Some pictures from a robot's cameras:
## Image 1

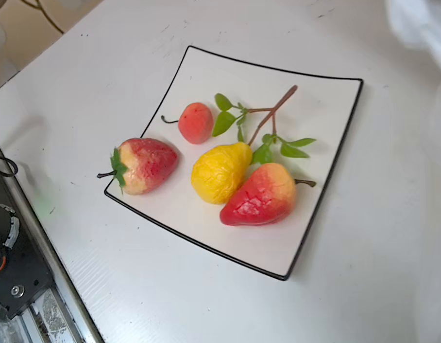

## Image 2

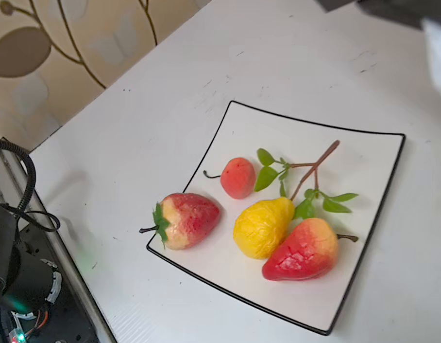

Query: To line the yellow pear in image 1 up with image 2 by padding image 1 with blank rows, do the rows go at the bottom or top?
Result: top
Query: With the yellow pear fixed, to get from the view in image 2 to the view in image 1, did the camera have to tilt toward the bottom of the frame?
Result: yes
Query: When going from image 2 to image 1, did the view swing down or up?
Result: down
